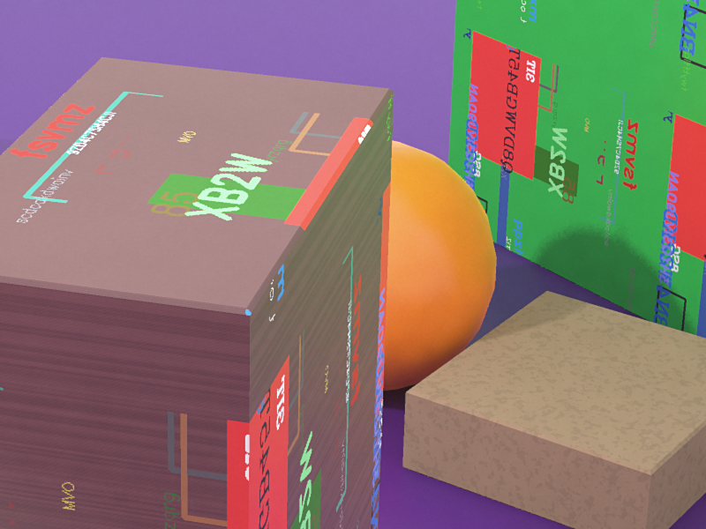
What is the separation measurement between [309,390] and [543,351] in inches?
9.76

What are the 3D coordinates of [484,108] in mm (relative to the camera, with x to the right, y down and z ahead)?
(44, -52, 735)

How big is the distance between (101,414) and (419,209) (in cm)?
27.6

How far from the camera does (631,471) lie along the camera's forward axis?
1.858 ft

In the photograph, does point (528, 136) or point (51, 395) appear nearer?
point (51, 395)

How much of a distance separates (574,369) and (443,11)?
0.39 metres

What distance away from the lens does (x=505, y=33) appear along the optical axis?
71.7 centimetres

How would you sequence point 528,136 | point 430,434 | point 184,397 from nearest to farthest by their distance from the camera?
1. point 184,397
2. point 430,434
3. point 528,136

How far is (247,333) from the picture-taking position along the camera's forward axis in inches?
13.23

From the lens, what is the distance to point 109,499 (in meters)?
0.35

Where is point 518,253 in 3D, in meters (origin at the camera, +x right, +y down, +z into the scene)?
(0.056, -0.004, 0.740)

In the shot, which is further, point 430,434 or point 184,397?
point 430,434

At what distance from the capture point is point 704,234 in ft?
2.19

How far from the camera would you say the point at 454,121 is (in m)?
0.75

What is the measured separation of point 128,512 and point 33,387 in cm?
2.6

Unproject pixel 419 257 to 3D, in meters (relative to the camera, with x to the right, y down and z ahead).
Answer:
(0.019, -0.002, 0.611)

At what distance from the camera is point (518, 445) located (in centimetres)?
58.4

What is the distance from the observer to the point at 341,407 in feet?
1.35

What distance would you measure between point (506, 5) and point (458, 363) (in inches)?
5.95

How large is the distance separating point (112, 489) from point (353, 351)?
7.6cm

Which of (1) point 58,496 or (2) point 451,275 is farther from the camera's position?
(2) point 451,275

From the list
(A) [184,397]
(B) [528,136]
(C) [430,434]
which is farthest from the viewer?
(B) [528,136]

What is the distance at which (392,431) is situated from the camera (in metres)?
0.63
